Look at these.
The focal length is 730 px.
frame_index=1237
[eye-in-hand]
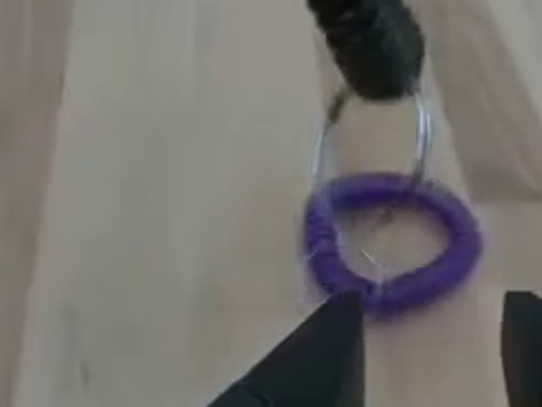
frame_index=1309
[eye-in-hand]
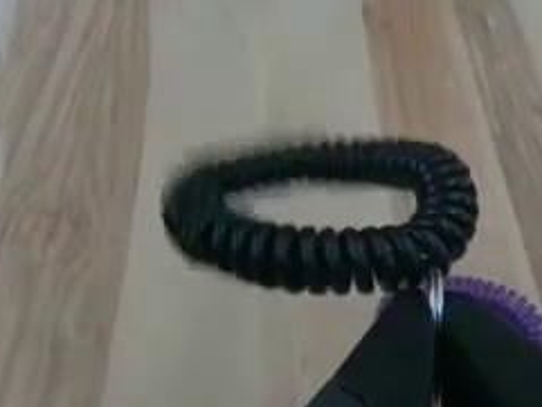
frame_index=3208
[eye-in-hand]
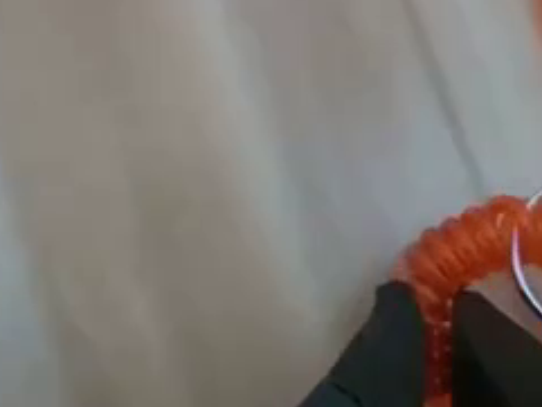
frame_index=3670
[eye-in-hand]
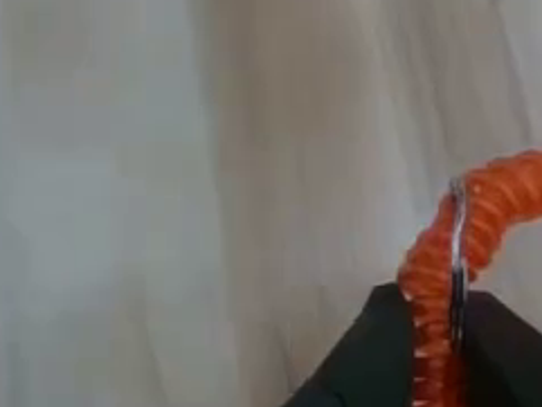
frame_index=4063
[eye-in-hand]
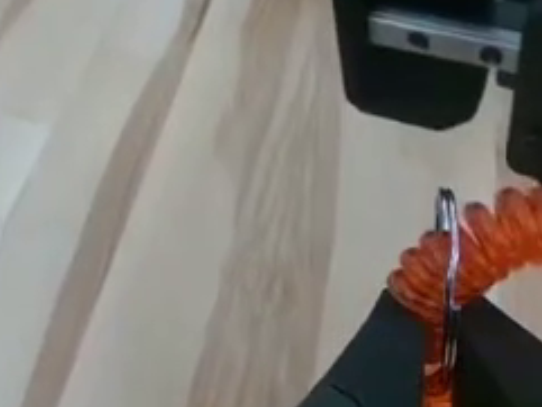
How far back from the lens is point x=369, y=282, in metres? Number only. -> 0.333
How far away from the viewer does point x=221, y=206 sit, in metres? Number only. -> 0.333
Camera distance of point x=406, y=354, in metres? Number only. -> 0.080
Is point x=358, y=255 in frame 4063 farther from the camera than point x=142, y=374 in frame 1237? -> yes
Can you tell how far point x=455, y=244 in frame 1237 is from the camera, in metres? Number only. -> 0.214
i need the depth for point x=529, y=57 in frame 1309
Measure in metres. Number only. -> 0.309
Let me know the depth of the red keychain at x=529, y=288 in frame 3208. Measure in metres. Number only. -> 0.121
